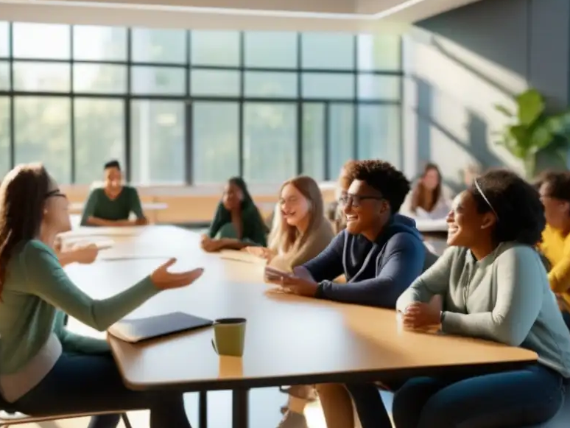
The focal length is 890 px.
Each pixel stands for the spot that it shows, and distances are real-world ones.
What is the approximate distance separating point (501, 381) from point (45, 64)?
13970 millimetres

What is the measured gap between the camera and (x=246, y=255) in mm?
4799

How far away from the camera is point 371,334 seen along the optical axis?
2502 mm

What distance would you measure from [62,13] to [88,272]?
9.99 m

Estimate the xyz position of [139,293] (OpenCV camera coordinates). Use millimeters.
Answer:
(-406, 222, 2481)

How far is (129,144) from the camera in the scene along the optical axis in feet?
51.9

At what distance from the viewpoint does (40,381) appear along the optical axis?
2.63 metres

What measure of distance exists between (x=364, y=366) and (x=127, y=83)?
46.6 ft

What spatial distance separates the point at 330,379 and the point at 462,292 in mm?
836

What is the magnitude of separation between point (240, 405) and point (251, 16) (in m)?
11.6

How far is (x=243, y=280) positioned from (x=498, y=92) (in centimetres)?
1010

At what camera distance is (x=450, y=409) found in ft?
7.86

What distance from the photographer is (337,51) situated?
1646 cm

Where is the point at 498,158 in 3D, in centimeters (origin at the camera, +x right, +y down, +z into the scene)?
(313, -81, 1308)

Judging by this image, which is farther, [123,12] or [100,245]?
[123,12]

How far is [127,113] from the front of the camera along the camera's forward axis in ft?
51.8

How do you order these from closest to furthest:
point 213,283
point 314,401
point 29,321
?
point 29,321 < point 213,283 < point 314,401

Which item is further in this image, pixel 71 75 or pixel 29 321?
pixel 71 75

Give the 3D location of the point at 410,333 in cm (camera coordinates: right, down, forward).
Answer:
(36, 34, 252)

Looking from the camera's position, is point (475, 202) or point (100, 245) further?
point (100, 245)

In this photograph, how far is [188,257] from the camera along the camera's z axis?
4805mm

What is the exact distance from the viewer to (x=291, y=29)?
47.2 feet

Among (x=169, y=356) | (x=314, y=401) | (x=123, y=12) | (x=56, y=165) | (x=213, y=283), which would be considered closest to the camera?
(x=169, y=356)
